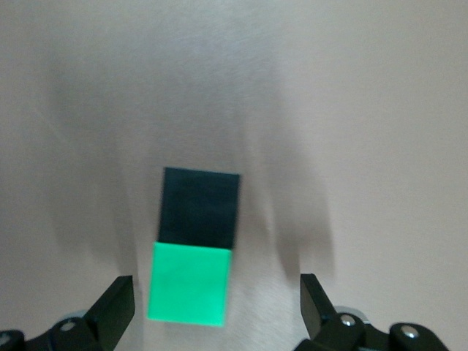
What does the arm have to do, in the gripper's frame, to bring its fingertips to the green cube @ 191,274? A rough figure will do. -> Left by 1 centimetre, up by 2 centimetres, back by 4 centimetres
